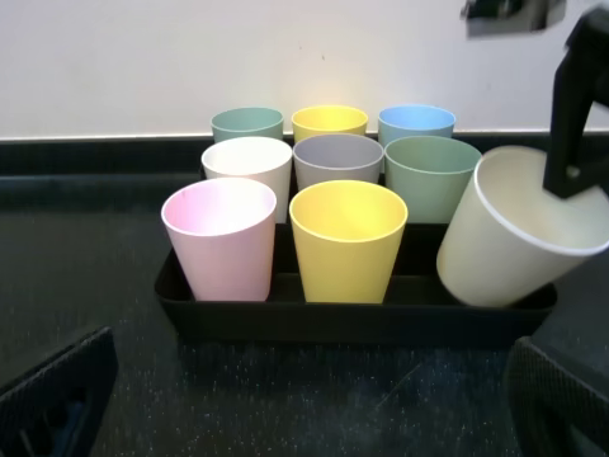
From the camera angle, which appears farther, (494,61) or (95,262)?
(494,61)

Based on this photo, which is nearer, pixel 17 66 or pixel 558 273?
pixel 558 273

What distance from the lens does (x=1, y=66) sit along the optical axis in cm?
45.5

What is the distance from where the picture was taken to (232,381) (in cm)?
26.0

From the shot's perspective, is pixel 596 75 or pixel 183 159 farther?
pixel 183 159

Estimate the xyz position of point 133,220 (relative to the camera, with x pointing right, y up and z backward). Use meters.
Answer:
(-0.180, 0.009, -0.427)

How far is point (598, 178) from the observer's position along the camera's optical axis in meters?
0.223

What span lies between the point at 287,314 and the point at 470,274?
11.6 cm

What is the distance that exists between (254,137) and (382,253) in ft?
0.585

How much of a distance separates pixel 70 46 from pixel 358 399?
0.464m

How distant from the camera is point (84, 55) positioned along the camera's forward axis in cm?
44.8

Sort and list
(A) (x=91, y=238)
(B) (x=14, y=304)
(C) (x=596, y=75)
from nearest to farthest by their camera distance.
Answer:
(C) (x=596, y=75)
(B) (x=14, y=304)
(A) (x=91, y=238)

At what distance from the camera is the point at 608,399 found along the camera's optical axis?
0.069 metres

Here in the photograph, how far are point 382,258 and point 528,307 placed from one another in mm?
113

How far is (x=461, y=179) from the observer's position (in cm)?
31.3

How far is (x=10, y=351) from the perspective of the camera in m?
0.281

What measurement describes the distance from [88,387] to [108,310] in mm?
255

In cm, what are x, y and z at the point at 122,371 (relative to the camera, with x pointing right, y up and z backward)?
(-12.1, -9.5, -26.6)

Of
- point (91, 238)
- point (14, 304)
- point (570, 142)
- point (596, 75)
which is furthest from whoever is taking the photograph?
point (91, 238)

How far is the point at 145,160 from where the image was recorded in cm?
49.9

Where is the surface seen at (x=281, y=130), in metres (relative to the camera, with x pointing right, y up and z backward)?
(-0.025, 0.102, -0.425)

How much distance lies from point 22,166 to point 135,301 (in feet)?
1.048

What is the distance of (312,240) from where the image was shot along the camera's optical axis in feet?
0.804
